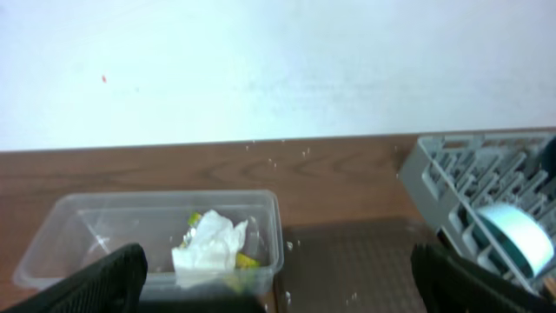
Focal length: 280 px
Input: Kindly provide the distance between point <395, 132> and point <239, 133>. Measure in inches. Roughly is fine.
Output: ~16 inches.
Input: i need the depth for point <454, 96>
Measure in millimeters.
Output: ~685 millimeters.
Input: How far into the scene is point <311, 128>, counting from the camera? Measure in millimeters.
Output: ~682 millimeters.
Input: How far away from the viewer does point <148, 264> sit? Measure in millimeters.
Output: ~440 millimeters.
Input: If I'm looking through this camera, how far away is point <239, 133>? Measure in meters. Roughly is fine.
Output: ~0.66 meters.
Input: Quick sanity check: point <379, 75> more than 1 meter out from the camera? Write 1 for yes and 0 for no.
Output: 0
